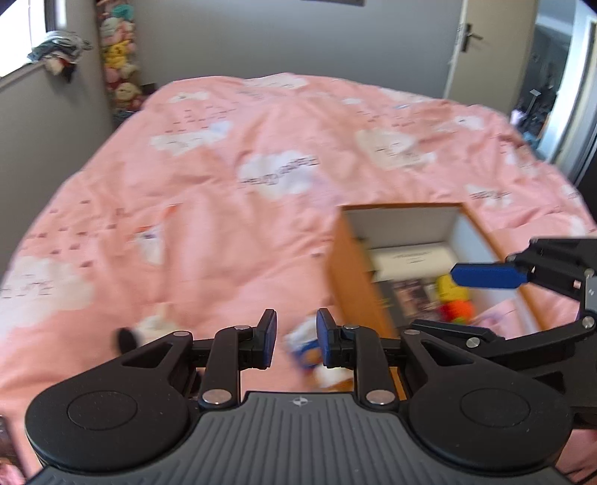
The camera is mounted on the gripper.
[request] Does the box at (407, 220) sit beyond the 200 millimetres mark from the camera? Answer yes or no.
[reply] yes
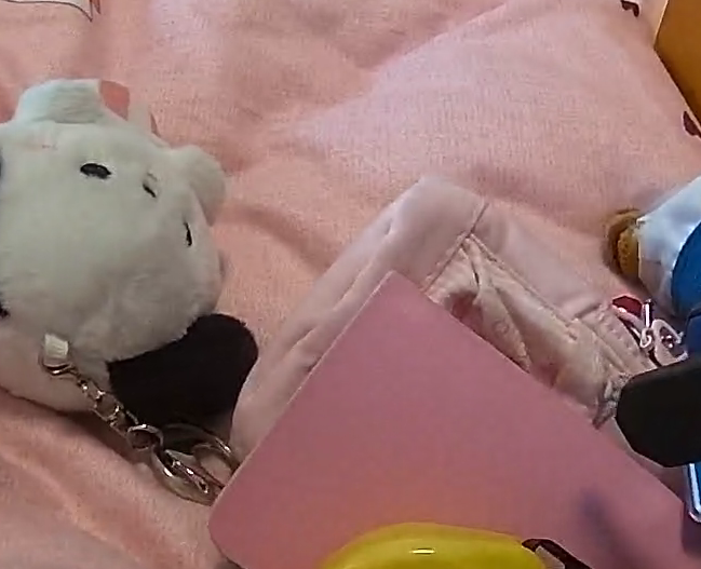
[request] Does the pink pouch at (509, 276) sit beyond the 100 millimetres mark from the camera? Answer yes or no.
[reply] yes
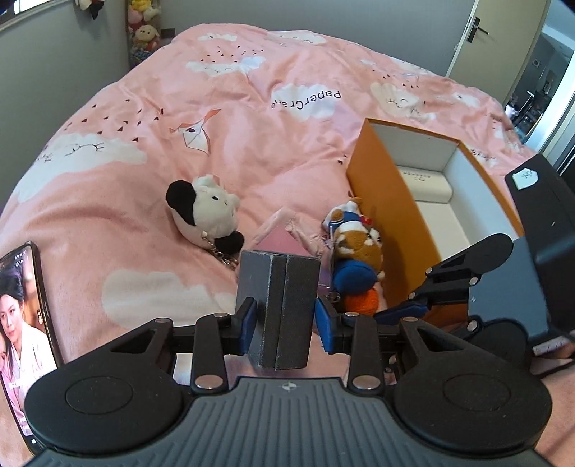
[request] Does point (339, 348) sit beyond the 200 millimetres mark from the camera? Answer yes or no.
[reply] no
